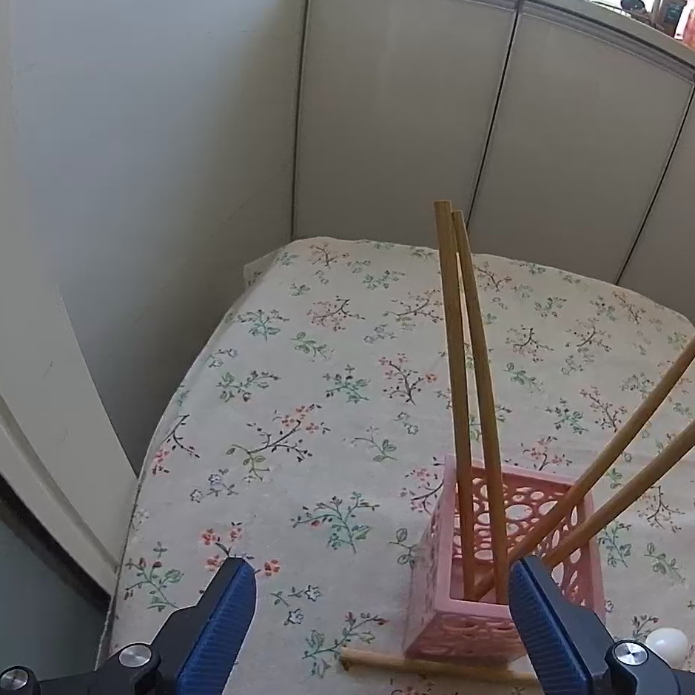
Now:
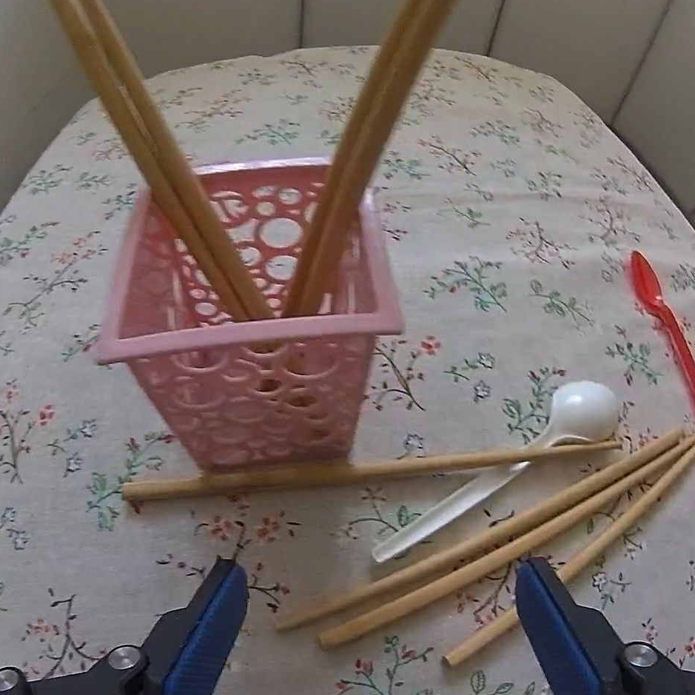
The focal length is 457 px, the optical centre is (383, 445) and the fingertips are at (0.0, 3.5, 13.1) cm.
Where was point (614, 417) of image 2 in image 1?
[683, 655]
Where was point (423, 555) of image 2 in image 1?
out of view
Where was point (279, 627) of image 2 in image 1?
out of view
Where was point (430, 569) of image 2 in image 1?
out of view
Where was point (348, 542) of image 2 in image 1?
out of view
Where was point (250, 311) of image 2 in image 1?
[494, 567]
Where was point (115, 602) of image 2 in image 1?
out of view
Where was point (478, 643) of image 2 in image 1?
out of view
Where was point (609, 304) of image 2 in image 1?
out of view
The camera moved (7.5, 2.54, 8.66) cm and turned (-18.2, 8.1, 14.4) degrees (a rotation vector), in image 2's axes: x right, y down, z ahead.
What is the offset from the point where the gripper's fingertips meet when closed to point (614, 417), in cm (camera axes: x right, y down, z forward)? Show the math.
In image 1: (683, 655)
Lens distortion: too large to triangulate
Estimated depth ≈ 22.1 cm
Right of the camera ≈ 12.3 cm
Down from the camera ≈ -1.5 cm
Offset = (right, down, depth) - fingertips = (12.3, -1.5, 22.1) - (0.0, 3.5, 13.1) = (12.3, -5.0, 9.0) cm
If I closed now, would that point be between the fingertips? no
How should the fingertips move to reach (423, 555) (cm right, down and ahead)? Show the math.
In image 1: out of view, so can't triangulate
Estimated depth ≈ 19.3 cm
Right of the camera = (x - centre x) · depth / focal length = (423 - 383) · 19.3 / 457 = 1.7 cm
Down from the camera = (y - centre y) · depth / focal length = (555 - 445) · 19.3 / 457 = 4.6 cm
Offset = (right, down, depth) - fingertips = (1.7, 4.6, 19.3) - (0.0, 3.5, 13.1) = (1.7, 1.1, 6.2) cm
If I closed now, would that point be between the fingertips? no
